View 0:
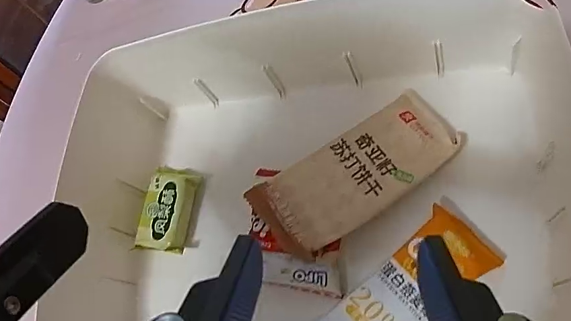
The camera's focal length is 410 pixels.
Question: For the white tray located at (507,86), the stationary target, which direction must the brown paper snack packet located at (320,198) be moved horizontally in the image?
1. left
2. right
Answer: 2

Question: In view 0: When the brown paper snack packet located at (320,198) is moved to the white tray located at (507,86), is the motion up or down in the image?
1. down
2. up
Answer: 2

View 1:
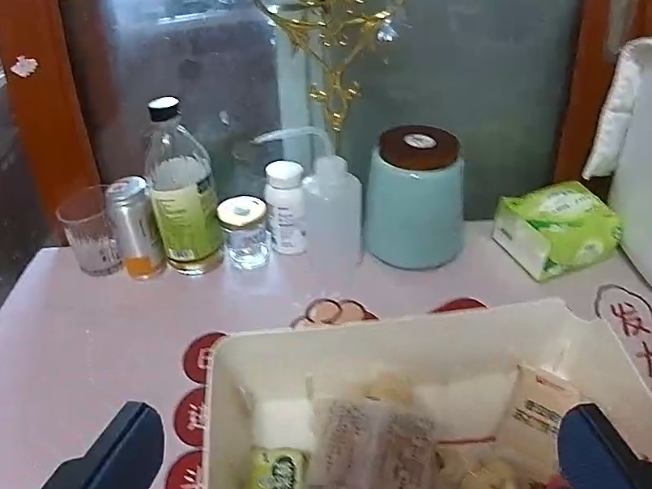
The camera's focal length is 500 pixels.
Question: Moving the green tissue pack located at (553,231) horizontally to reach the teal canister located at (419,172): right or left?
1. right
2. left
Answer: 2

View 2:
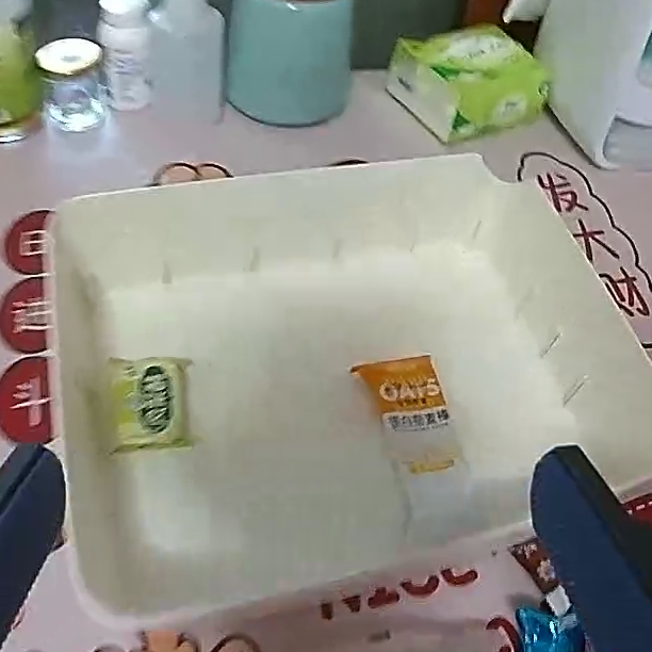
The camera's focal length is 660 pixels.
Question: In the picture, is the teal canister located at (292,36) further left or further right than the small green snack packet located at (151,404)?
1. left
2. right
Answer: 2

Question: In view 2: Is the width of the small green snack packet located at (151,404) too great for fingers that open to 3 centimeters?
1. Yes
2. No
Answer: 1

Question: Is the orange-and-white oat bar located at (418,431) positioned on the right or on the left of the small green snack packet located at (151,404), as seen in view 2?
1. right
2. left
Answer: 1

